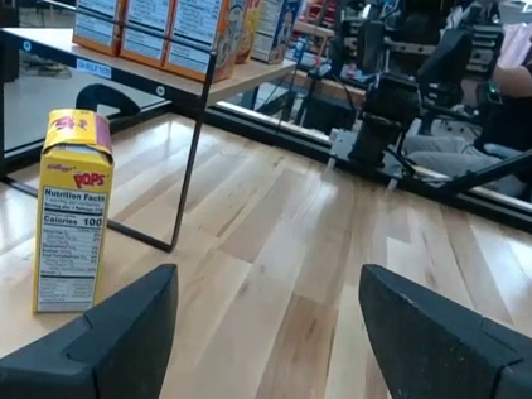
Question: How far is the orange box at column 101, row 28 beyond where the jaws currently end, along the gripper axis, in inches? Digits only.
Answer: 11.3

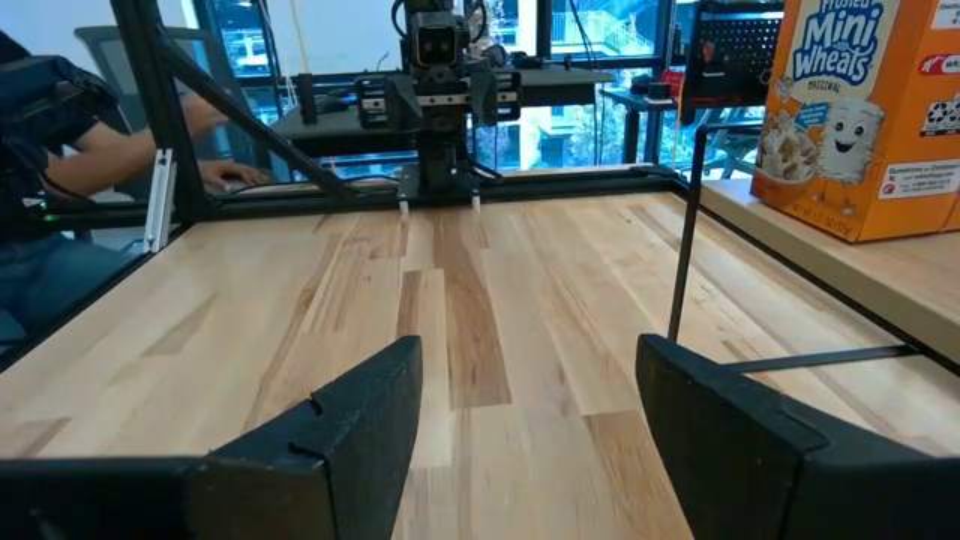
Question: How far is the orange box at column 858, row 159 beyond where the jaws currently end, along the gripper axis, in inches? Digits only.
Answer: 4.0

